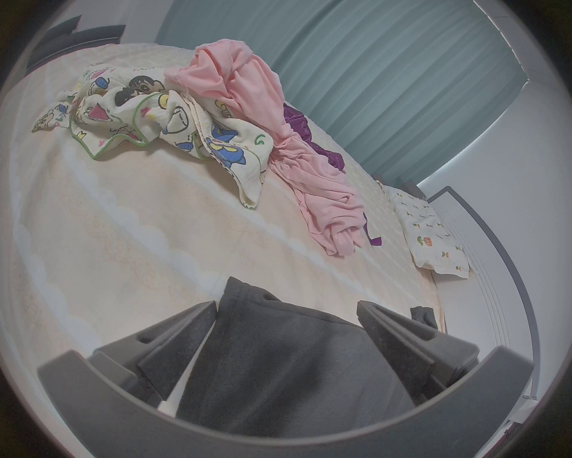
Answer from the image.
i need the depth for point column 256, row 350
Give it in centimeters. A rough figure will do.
Depth: 9 cm.
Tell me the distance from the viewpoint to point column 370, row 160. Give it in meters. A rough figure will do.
1.19 m, roughly.
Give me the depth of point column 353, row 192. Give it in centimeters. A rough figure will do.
The depth is 20 cm.
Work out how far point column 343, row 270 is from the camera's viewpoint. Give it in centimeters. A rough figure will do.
It's roughly 20 cm from the lens.
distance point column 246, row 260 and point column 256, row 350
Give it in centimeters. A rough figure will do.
Roughly 7 cm.
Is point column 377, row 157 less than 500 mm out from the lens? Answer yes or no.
no
